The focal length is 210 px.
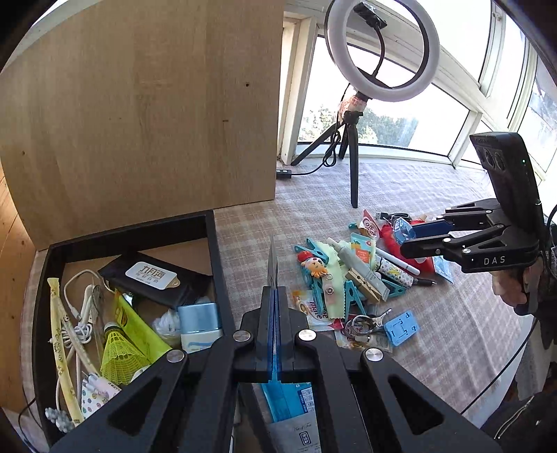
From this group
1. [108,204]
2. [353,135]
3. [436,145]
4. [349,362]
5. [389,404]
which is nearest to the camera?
[389,404]

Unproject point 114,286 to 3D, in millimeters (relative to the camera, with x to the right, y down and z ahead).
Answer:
(-213, 67, 219)

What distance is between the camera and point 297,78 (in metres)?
0.322

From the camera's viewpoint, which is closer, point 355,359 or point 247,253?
point 355,359

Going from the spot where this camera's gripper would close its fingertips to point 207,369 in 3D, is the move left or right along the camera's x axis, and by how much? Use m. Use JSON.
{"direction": "left", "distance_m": 0.023}

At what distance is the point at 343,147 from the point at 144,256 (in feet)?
1.558

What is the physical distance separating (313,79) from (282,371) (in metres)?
0.483

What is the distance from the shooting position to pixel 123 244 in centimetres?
27.4

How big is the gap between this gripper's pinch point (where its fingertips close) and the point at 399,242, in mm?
141

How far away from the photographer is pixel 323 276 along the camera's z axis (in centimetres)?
27.6

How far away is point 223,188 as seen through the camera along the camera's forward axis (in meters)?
0.347

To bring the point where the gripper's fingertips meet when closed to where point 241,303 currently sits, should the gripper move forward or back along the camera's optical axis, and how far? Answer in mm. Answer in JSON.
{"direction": "forward", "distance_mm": 137}

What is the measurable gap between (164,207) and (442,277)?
0.516 metres

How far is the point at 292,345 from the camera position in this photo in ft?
0.254

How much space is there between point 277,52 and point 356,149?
0.231m

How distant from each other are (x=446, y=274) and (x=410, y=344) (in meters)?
0.170

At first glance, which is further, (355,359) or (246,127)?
(246,127)

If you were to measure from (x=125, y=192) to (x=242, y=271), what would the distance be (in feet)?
0.763

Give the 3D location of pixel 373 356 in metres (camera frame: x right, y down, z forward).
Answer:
(0.036, 0.044, 0.064)

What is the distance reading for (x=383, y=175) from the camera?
52.1cm

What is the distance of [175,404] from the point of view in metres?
0.046

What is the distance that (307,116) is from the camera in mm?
438

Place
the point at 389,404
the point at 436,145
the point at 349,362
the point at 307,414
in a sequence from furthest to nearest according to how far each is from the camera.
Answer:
the point at 436,145, the point at 307,414, the point at 349,362, the point at 389,404

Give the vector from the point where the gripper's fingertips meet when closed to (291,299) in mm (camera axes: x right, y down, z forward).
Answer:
(22, 50, 148)

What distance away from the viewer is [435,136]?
62.3cm

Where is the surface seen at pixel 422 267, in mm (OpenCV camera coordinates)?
(255, 53, 303)

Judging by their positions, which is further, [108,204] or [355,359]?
[108,204]
